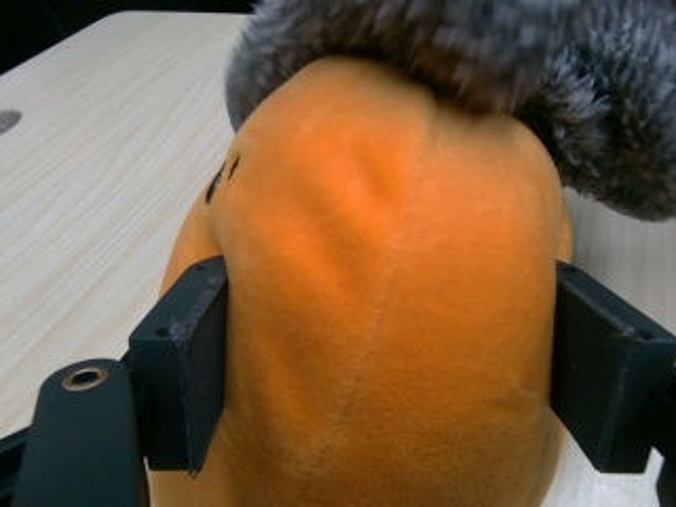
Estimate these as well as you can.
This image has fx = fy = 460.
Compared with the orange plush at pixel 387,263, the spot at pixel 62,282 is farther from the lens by 176 millimeters.
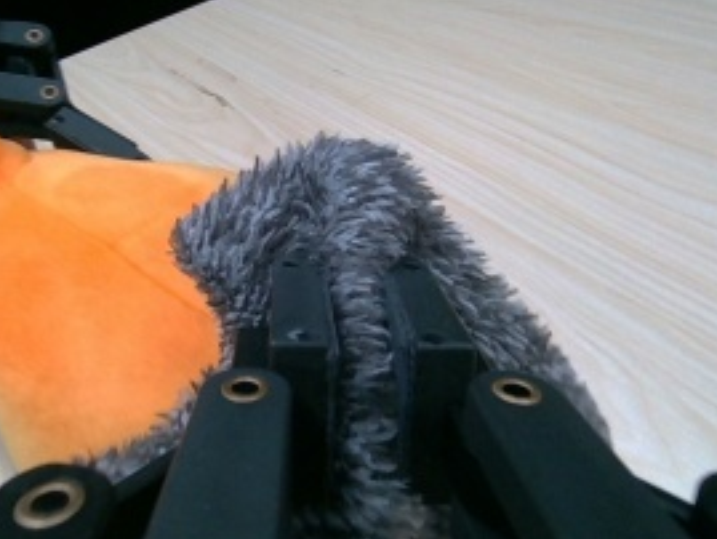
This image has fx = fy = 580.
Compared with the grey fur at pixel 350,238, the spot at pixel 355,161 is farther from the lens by 26 millimeters.
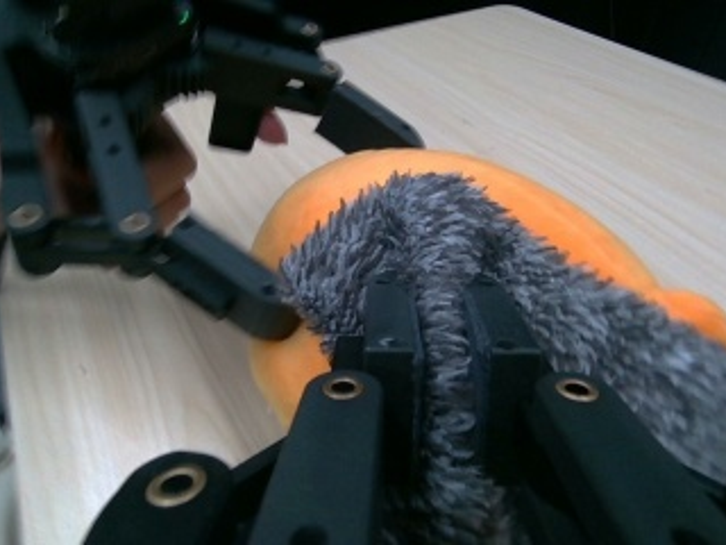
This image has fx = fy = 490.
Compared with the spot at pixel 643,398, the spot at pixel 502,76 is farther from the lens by 378 millimeters.
